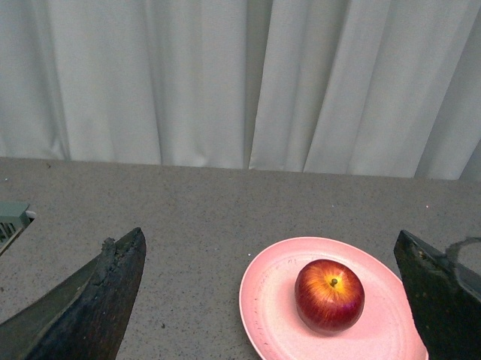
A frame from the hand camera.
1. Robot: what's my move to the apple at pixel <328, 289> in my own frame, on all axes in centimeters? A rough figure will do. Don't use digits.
right nine centimetres; down twenty centimetres; forward fifteen centimetres
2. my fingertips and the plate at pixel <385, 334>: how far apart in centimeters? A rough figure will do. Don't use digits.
thirty-five centimetres
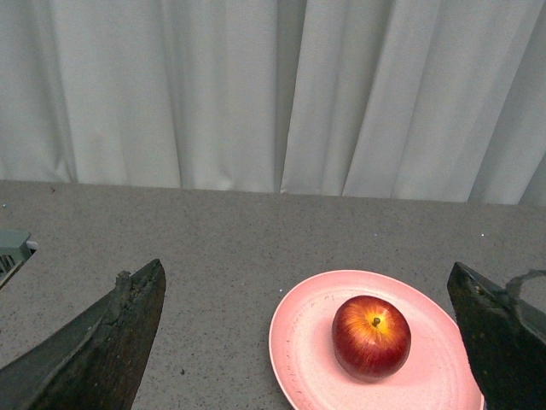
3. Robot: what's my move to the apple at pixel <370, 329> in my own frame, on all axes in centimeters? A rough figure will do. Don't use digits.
right nine centimetres; down twenty centimetres; forward sixteen centimetres
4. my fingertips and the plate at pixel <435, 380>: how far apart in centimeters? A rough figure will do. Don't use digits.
thirty-five centimetres
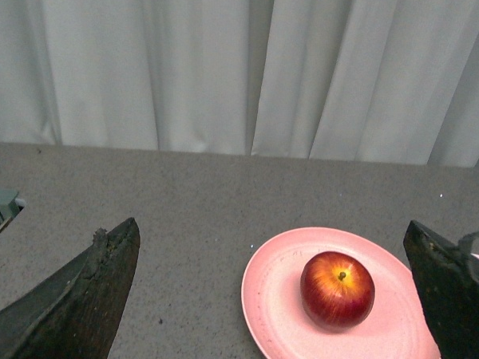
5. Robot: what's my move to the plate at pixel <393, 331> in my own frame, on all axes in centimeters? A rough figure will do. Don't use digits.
right seventeen centimetres; down twenty-eight centimetres; forward fifteen centimetres
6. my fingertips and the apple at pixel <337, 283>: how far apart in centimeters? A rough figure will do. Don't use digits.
twenty-seven centimetres
